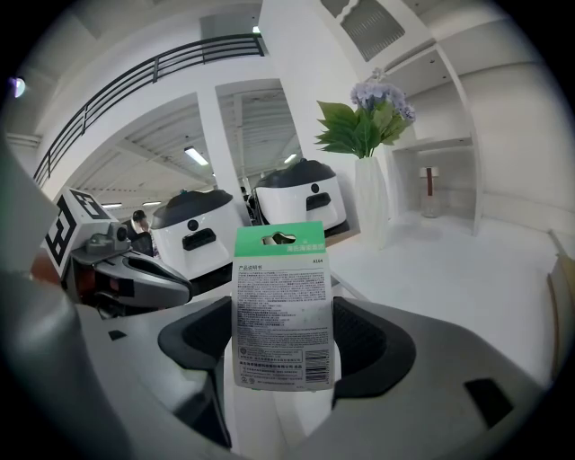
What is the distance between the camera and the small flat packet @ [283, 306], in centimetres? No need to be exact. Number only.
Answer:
8
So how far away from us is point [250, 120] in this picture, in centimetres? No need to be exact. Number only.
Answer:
218
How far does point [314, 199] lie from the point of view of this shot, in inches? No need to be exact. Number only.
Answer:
29
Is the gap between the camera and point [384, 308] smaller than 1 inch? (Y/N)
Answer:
N
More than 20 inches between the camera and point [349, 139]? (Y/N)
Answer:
N
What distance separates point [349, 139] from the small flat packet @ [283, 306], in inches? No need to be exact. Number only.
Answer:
12
